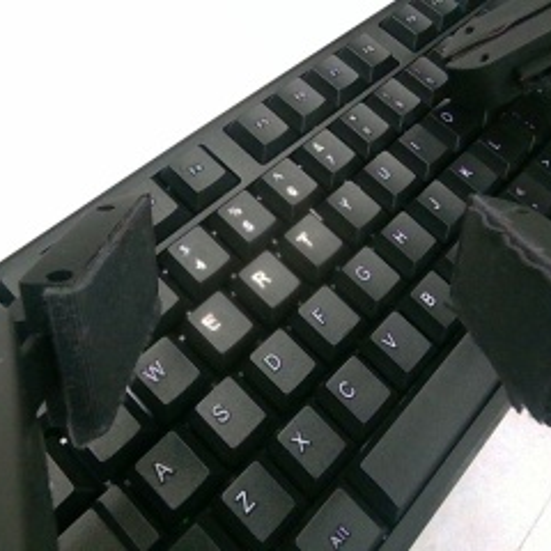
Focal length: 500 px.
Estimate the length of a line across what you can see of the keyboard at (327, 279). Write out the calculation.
Physical size ~ 12.7 cm
Edge pixels: (156, 159), (505, 405)
Size in the image = sqrt((505 - 156)**2 + (405 - 159)**2) = 427 px
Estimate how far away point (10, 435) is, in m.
0.056
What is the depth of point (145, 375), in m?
0.124
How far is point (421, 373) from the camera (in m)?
0.140
